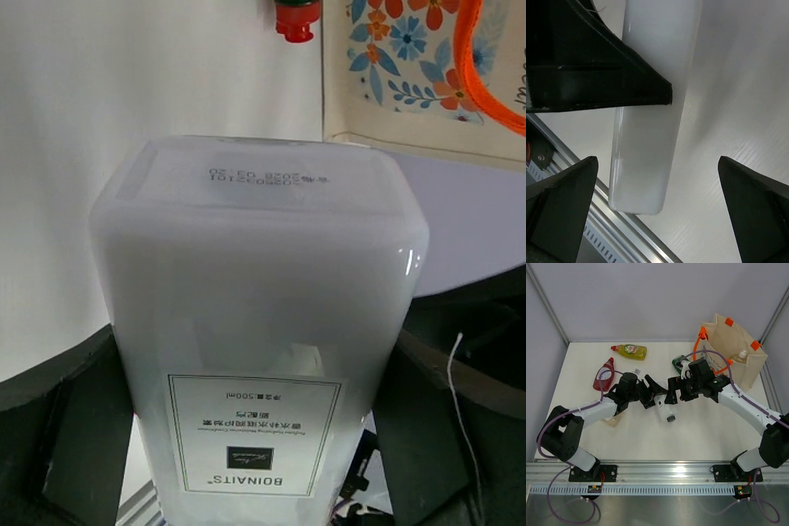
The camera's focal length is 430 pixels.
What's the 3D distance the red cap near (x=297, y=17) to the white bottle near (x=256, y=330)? around 26.3 centimetres
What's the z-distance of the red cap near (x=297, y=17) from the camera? around 28.4 centimetres
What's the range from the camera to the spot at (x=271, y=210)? around 8.4 centimetres
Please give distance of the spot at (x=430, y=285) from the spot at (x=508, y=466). around 70.0 centimetres
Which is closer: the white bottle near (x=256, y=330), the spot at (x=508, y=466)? the spot at (x=508, y=466)
